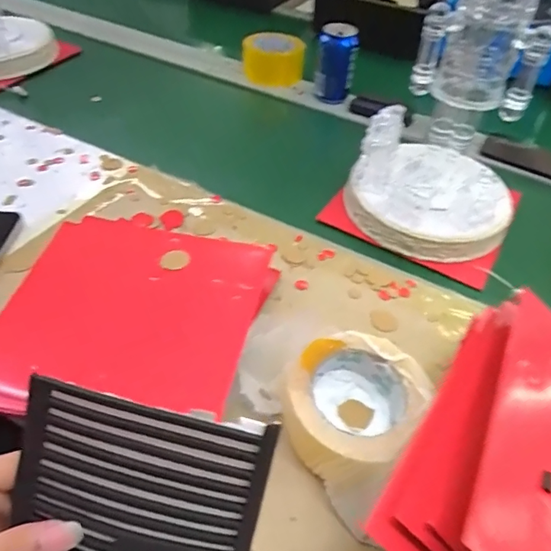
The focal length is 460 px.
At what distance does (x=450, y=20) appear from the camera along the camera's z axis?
0.499m

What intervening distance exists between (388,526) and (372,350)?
155 mm

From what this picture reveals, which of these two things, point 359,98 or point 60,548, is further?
point 359,98

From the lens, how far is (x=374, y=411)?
417mm

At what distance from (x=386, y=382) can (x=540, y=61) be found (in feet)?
1.210

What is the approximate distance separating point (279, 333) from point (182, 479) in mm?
200

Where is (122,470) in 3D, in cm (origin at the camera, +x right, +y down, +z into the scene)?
(-7.6, 9.7, 23.0)

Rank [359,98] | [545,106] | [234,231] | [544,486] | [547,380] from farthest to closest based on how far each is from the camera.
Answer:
[545,106] > [359,98] > [234,231] > [547,380] > [544,486]

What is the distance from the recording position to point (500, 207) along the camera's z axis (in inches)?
22.01

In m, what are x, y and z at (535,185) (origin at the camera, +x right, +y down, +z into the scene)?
(0.405, -0.141, 0.720)

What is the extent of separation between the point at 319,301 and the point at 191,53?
748mm

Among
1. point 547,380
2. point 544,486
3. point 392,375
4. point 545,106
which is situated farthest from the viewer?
point 545,106

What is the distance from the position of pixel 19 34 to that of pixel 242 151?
0.552m

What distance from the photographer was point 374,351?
0.399 m

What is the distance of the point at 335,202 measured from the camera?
621mm

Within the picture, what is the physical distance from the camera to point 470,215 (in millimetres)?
538

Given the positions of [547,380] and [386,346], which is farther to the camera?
[386,346]

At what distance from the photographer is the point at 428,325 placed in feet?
1.631

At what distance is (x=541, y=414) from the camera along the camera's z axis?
30.4 centimetres

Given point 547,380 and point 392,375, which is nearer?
point 547,380

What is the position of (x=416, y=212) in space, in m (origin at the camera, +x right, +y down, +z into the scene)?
(0.170, -0.076, 0.558)

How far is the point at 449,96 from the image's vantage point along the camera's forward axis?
0.536 metres

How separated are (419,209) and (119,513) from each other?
1.548 feet
